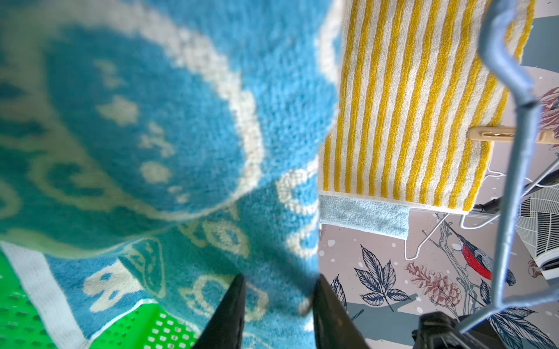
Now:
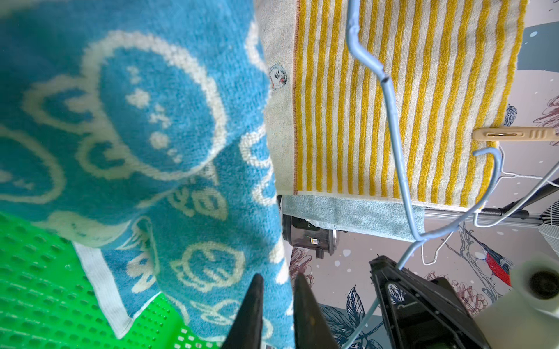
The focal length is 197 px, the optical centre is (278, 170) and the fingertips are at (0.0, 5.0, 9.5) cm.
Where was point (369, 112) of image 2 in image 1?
[361, 103]
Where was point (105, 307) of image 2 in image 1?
[53, 331]
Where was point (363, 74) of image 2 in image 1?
[356, 60]
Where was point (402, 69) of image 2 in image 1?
[399, 56]
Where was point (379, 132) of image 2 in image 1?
[370, 126]
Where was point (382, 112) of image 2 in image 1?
[374, 104]
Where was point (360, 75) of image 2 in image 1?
[352, 61]
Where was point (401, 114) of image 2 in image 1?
[394, 107]
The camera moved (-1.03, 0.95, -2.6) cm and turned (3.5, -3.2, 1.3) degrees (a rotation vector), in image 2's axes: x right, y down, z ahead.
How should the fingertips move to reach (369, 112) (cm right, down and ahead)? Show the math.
Same point in image 1: (361, 103)
Lens distortion: small
With the camera's turn undone = (361, 103) rotated by (-3.5, 3.2, -1.3) degrees = (371, 113)
Shift in x = 371 - 369 = 2 px, too small to triangulate
Depth: about 26.2 cm
Right of the camera: about 12.2 cm
Down from the camera: about -7.3 cm
Offset = (right, down, depth) - fingertips = (12.2, -7.3, 26.2) - (0.0, 5.0, 9.5) = (12.2, -12.3, 16.7) cm
Between the fingers? no
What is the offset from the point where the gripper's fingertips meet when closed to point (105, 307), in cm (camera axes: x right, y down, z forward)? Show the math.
Same point in image 1: (53, 331)
Lens distortion: small
With the camera's turn undone = (53, 331) rotated by (-3.5, 3.2, -1.3) degrees = (70, 346)
Shift in y = 346 - 307 = 39 px
Pixels from centre = 346 - 170 = 176 px
Depth = (focal length * move down - pixels from centre * move ahead) / shift = (197 * 0.95 - 176 * (-2.6)) / 39 = (187.15 - (-457.6)) / 39 = 644.75 / 39 = 16.5 cm
Right of the camera: about -14.6 cm
Down from the camera: about 10.8 cm
Offset = (right, down, depth) - fingertips = (-14.6, 10.8, 16.5) - (0.0, 5.0, 9.5) = (-14.6, 5.8, 7.0) cm
Between the fingers? no
